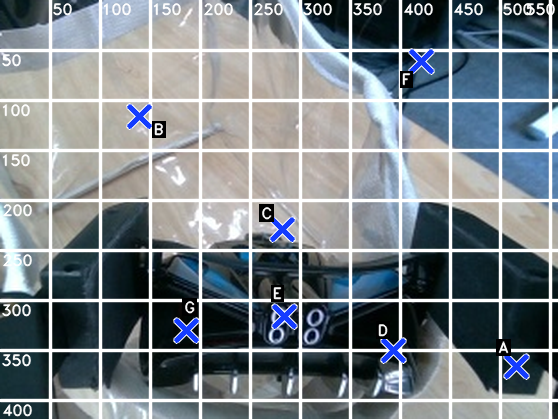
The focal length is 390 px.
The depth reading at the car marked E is 8.0 centimetres.
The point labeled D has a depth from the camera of 8.7 centimetres.
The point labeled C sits 33.2 centimetres from the camera.
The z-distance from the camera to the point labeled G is 8.3 centimetres.
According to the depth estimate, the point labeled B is 41.7 centimetres from the camera.
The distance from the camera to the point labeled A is 7.6 centimetres.
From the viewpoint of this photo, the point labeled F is 163.3 centimetres away.
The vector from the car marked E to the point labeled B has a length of 39.2 centimetres.
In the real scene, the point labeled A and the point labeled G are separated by 6.5 centimetres, point to point.
